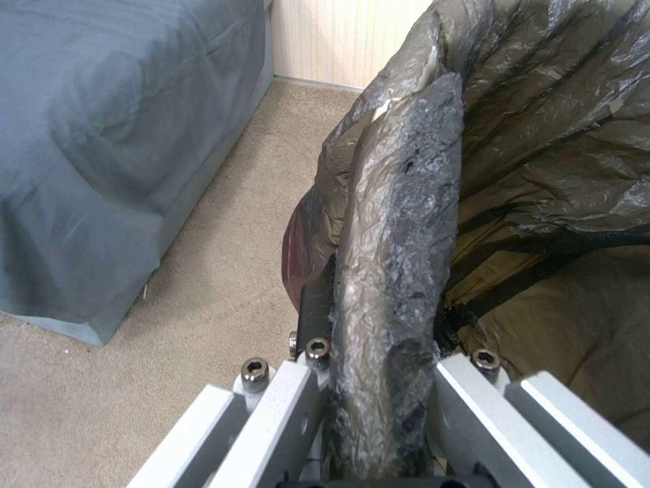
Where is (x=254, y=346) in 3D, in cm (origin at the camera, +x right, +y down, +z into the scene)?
(-12.2, 13.2, 57.8)

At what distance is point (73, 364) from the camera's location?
55.7cm

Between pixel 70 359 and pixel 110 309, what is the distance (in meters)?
0.096

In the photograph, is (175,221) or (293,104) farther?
(293,104)

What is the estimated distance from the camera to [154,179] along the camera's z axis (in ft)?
1.729

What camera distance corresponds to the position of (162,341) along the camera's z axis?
581 millimetres

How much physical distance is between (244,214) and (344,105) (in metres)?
0.439

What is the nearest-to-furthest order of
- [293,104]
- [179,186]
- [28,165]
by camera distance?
[28,165] < [179,186] < [293,104]

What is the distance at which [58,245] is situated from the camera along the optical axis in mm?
398

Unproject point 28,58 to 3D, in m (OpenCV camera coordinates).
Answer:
(-0.408, -0.195, 0.451)

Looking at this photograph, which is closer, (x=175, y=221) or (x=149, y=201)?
(x=149, y=201)

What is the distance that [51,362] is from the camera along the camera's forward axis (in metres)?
0.557

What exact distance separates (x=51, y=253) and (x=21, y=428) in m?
0.264

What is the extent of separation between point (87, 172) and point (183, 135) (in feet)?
0.646

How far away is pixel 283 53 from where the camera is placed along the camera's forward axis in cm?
104.7

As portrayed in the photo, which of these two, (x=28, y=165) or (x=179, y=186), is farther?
(x=179, y=186)

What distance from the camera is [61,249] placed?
0.402m

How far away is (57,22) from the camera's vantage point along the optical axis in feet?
1.714

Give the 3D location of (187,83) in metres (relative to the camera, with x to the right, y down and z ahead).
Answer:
(-0.240, -0.217, 0.578)

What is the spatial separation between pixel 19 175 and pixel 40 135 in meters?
0.041

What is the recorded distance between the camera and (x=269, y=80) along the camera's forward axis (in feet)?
3.407

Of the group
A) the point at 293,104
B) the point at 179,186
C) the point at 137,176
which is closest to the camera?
the point at 137,176

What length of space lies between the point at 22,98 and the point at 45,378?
0.348 meters
